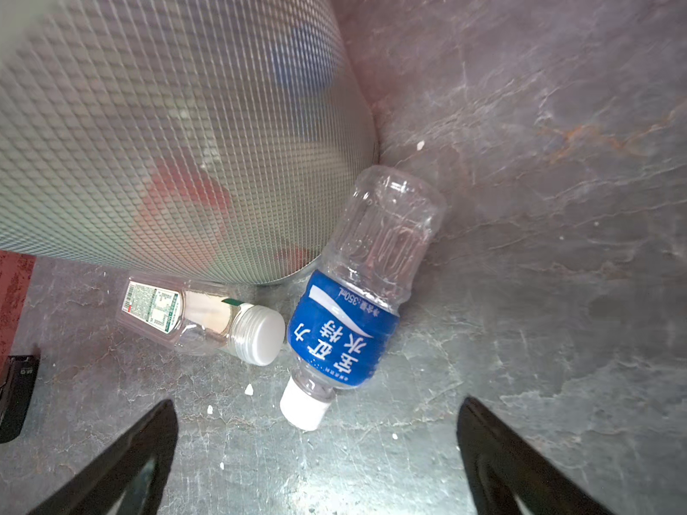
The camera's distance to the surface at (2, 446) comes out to 38.1 cm.
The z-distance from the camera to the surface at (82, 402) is 33.2 cm.
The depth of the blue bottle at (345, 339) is 16.6 cm.
